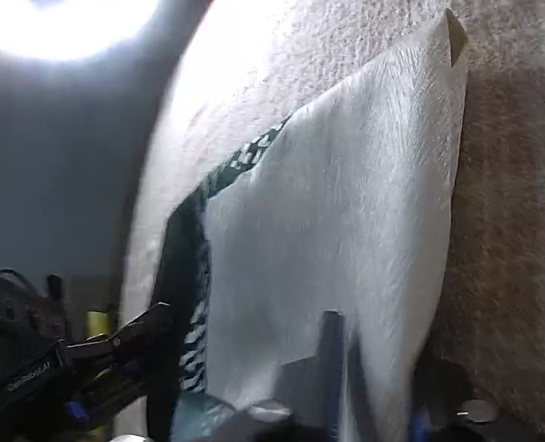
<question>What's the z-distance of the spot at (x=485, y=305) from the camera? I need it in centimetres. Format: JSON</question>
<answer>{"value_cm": 9.1}</answer>
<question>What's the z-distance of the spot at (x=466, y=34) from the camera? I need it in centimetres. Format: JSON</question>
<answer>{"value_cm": 11.2}</answer>
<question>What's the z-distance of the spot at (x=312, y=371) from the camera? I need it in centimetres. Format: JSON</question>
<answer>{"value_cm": 9.3}</answer>
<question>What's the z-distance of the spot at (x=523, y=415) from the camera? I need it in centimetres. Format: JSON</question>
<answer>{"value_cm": 7.5}</answer>
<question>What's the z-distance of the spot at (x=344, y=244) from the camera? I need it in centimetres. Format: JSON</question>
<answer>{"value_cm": 12.2}</answer>
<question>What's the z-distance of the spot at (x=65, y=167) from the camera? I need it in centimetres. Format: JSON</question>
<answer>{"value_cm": 230.3}</answer>
